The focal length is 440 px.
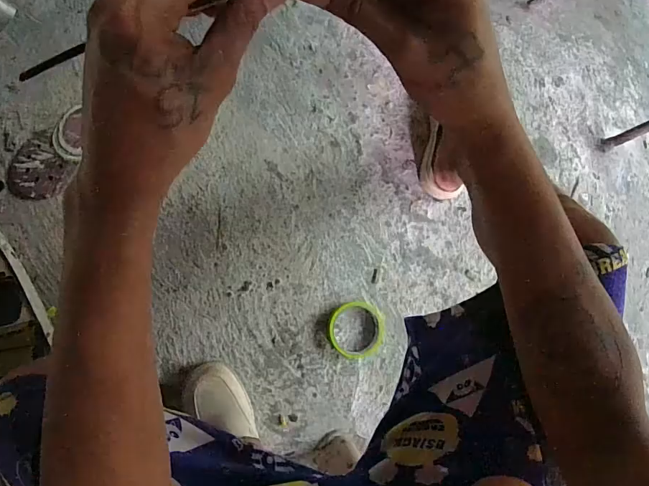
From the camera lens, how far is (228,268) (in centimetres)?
68.7

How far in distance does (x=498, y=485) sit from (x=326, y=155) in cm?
56.8

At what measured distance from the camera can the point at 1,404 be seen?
230 millimetres

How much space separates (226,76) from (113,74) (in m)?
0.054

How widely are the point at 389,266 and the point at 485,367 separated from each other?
15.85 inches

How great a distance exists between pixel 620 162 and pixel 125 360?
1195 millimetres

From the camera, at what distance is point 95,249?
7.38 inches

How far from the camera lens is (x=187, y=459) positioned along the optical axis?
0.979 ft

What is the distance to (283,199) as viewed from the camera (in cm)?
71.2

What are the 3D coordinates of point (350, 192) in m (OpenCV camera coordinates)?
(0.044, -0.085, 0.742)

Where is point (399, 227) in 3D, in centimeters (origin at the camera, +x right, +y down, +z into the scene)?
(13.0, -2.7, 75.8)

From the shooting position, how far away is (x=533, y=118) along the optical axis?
0.882m

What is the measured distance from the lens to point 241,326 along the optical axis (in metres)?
0.682

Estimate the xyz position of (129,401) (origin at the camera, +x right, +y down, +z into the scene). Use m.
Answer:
(-0.097, 0.080, 0.196)

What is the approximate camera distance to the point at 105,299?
19.0 cm

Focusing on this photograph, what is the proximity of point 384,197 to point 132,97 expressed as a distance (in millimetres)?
621

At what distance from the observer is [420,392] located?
403 mm

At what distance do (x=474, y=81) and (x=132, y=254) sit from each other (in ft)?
0.629
